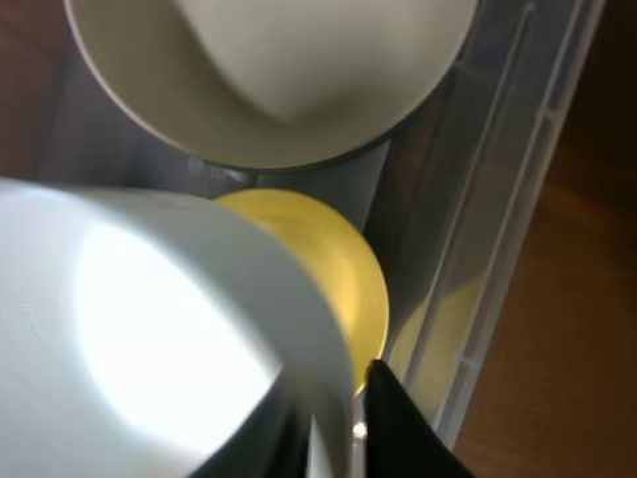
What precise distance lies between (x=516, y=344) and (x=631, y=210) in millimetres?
108

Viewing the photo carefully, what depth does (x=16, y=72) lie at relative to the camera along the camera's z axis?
0.278m

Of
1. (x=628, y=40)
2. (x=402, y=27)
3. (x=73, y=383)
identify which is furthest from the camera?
(x=628, y=40)

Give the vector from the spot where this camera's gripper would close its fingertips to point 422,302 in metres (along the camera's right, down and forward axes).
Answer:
(0.061, 0.004, 0.169)

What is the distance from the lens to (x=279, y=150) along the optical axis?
7.70 inches

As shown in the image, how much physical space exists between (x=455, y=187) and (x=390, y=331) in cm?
9.7

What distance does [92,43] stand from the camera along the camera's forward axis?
0.582 ft

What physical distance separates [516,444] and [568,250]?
0.125 metres

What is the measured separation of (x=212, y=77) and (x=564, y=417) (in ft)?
0.948

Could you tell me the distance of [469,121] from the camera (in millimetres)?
262

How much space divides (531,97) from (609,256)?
10.9cm

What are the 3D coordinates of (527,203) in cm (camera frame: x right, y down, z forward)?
(12.9, -2.2, 25.9)

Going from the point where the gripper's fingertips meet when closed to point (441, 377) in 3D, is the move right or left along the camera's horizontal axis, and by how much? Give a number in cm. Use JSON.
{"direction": "right", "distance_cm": 7.3}

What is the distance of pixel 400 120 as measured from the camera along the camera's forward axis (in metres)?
0.162

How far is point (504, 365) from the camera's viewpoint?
26.1 centimetres

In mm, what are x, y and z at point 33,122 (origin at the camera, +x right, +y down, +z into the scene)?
(-180, -74, 278)

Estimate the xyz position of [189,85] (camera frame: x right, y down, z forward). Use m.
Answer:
(-0.064, -0.076, 0.216)

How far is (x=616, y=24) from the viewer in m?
0.254

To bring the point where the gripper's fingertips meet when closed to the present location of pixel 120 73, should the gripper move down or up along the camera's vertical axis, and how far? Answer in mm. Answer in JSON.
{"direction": "up", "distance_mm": 104}

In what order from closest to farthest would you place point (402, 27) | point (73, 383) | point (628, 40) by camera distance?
1. point (73, 383)
2. point (402, 27)
3. point (628, 40)

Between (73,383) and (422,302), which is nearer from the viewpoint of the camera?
(73,383)

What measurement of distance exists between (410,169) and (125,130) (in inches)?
7.08

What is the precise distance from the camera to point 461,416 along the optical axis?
0.264 m

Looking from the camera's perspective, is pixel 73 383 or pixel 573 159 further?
pixel 573 159

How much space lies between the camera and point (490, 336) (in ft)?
0.858

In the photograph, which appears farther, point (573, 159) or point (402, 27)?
point (573, 159)

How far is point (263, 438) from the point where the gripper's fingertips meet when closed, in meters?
0.037
